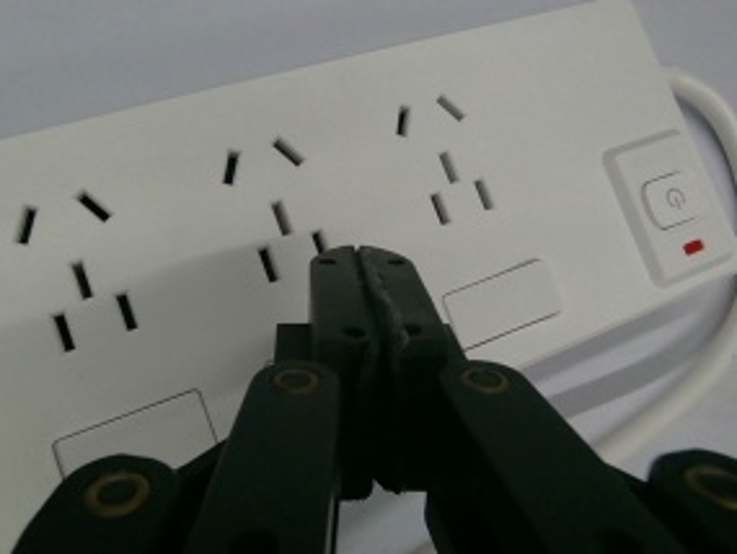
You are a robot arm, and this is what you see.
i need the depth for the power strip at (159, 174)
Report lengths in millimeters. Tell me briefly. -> 119 mm from the camera.
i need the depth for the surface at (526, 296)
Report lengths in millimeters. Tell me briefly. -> 140 mm from the camera.
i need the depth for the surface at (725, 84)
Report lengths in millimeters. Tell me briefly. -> 209 mm from the camera.
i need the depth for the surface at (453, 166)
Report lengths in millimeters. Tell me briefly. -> 141 mm from the camera.
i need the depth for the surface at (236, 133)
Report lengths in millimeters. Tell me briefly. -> 126 mm from the camera.
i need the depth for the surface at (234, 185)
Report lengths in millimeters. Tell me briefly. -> 124 mm from the camera.
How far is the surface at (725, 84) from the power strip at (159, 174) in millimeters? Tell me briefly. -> Estimated: 198 mm.
